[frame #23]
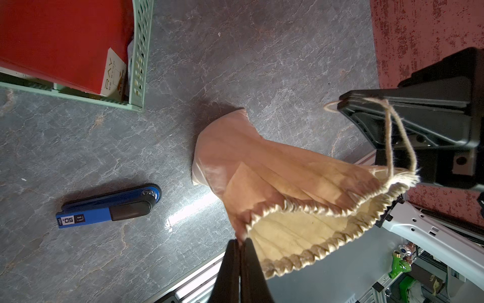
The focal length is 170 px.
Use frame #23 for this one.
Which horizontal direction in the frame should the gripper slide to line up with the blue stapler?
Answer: Left.
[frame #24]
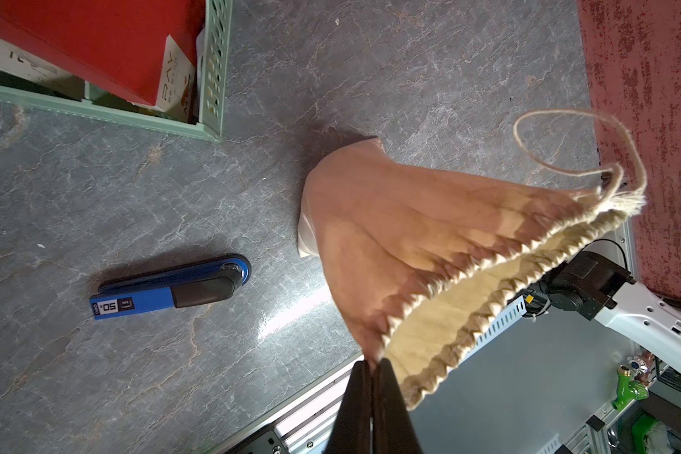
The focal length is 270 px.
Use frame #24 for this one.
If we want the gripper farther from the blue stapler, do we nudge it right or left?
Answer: Right.
